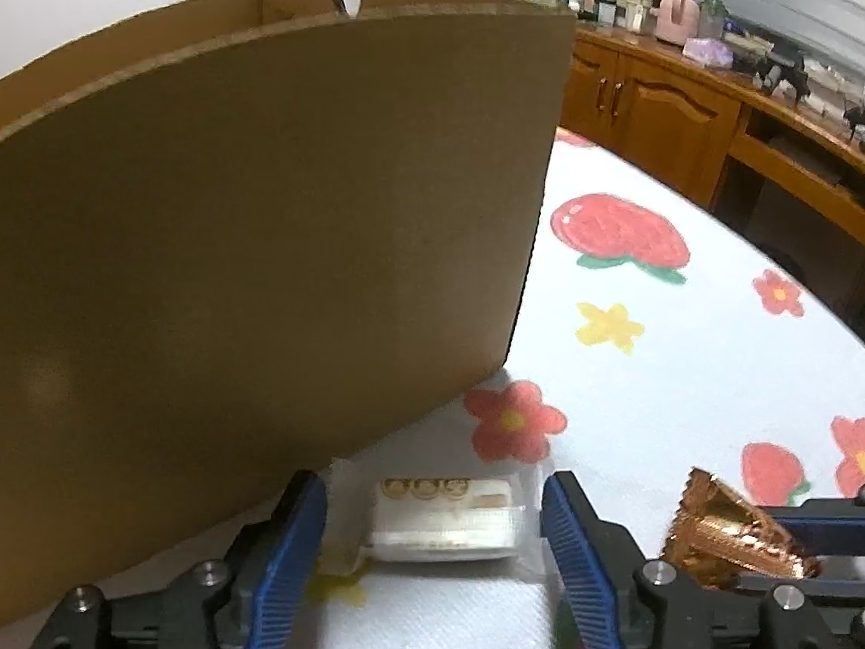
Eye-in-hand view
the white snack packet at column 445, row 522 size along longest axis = 4.2 cm
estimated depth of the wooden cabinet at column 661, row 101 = 98.7 cm
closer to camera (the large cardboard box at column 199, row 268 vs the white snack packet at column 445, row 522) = The large cardboard box
